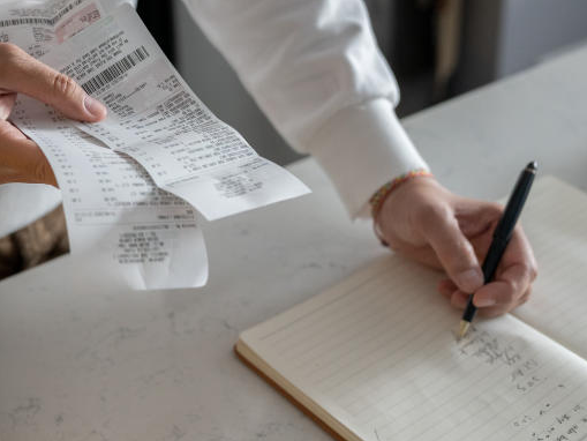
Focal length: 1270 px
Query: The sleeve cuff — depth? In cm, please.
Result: The scene depth at the sleeve cuff is 92.2 centimeters.
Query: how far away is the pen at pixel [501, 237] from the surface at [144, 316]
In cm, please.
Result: Measured in 3D, the distance from the surface at [144, 316] to the pen at pixel [501, 237] is 24.2 centimeters.
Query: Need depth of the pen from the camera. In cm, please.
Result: By my estimate, the pen is 83.5 centimeters from the camera.
